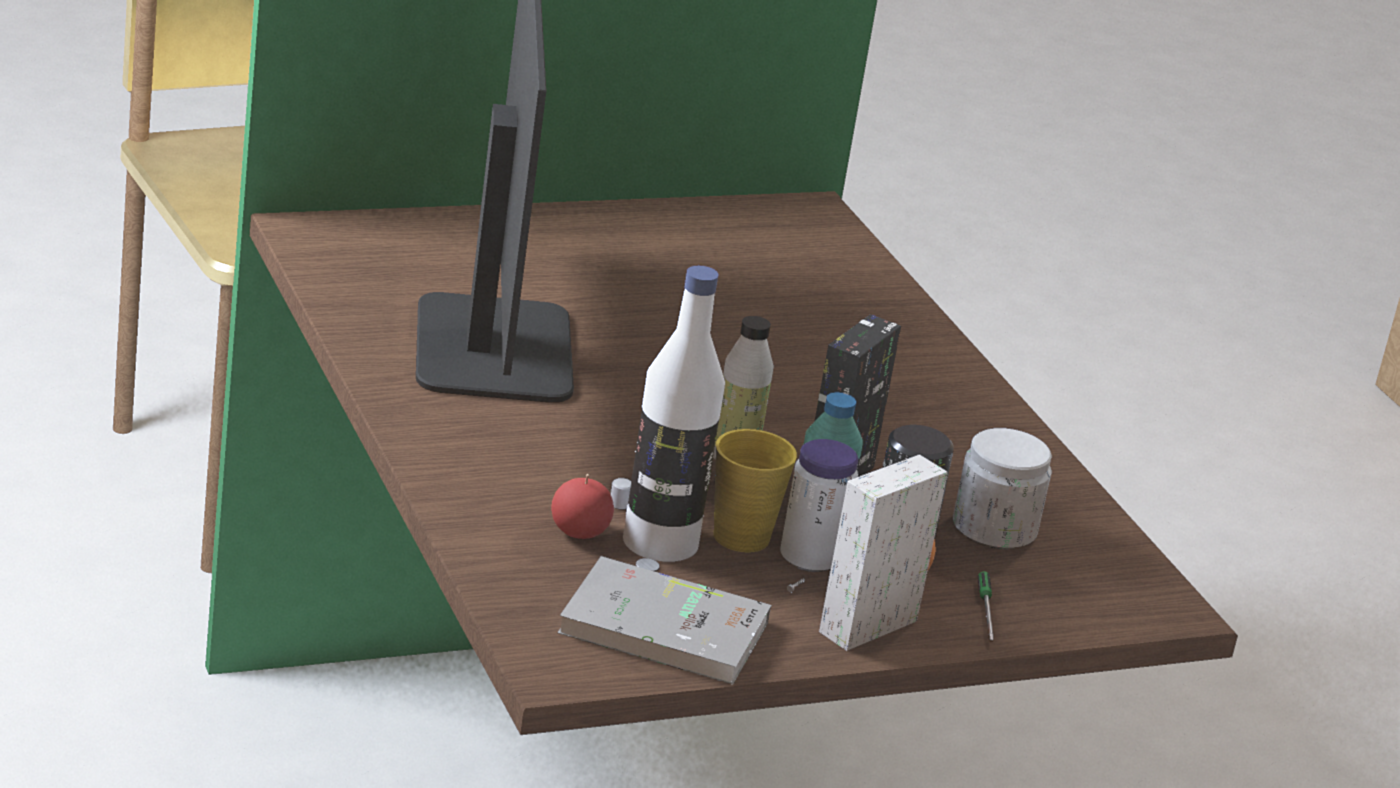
- How far away from the viewer does the cup at pixel 750,487 sit in feet? Round it. Use a full sentence.
- The cup at pixel 750,487 is at a depth of 10 ft.
- Estimate the distance between the camera and the bottle at pixel 747,379. Answer in feet. Round it. Use a full sentence.
- The z-distance from the camera to the bottle at pixel 747,379 is 10 ft.
- What depth does the camera see the spot at pixel 337,711 at in feet? Round it. Use a full sentence.
- Seen from the camera, the spot at pixel 337,711 lies at a depth of 12 ft.
- From where this photo was taken, how far away is the box at pixel 882,551 in feet? Round it. Use a full sentence.
- The camera sees the box at pixel 882,551 at a depth of 9 ft.
- Judge whether the monitor at pixel 475,318 lies more than 7 ft away from the camera.
- yes
- please estimate depth for the spot at pixel 898,480
Answer in feet. Round it. Use a full sentence.
- The estimated depth of the spot at pixel 898,480 from the camera is 9 ft.
- Distance of the spot at pixel 591,497 from the lens in feet? Round it. Use a full sentence.
- The estimated depth of the spot at pixel 591,497 from the camera is 10 ft.
- Work out how far the spot at pixel 473,663 is from the camera's viewpoint. Answer in feet. Round it. Use a full sentence.
- The spot at pixel 473,663 is at a depth of 13 ft.
